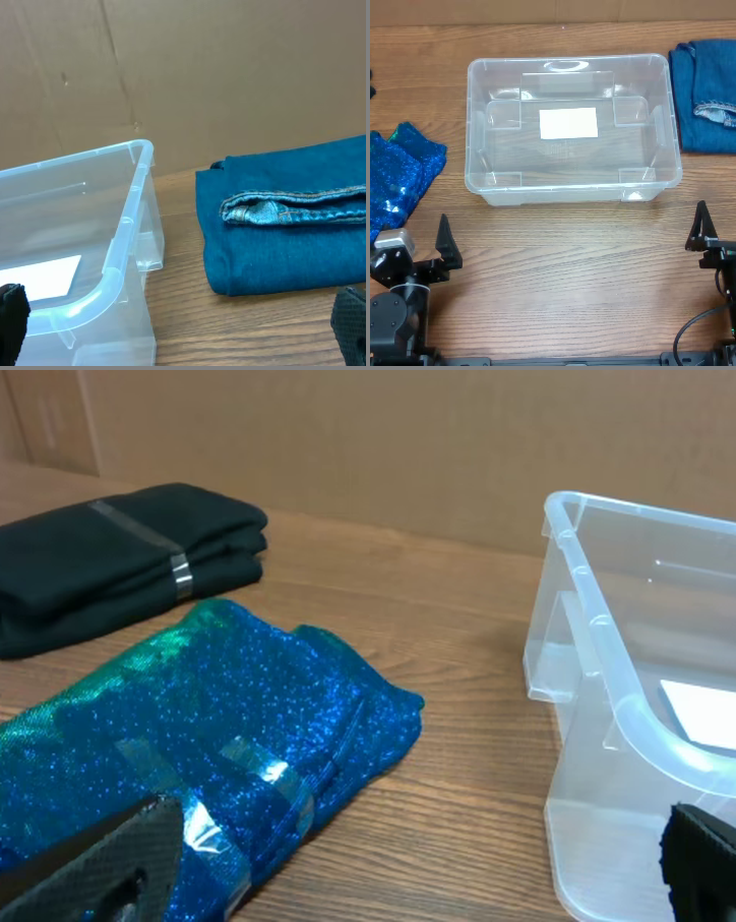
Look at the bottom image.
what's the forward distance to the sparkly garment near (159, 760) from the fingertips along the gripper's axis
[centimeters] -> 10.3 centimeters
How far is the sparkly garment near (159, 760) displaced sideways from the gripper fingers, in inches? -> left by 4.6 inches
